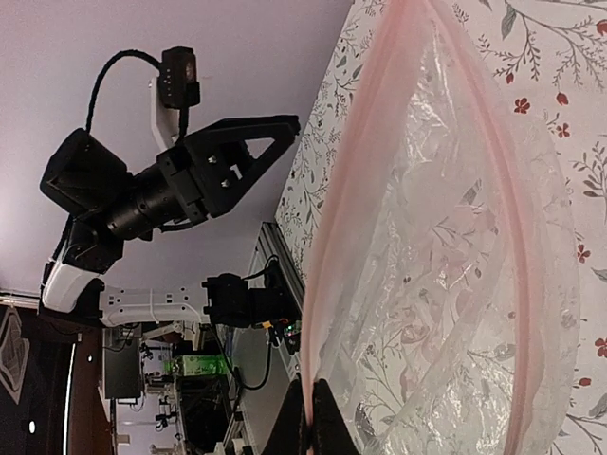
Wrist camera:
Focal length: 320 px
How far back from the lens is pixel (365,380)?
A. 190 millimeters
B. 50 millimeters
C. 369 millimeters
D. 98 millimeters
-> C
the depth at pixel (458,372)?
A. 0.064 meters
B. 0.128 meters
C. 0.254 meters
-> C
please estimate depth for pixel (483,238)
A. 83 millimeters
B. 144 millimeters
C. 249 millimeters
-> C
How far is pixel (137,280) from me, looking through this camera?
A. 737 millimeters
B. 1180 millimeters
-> A
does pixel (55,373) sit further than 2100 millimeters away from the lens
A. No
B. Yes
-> B
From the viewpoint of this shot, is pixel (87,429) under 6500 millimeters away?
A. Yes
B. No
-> A
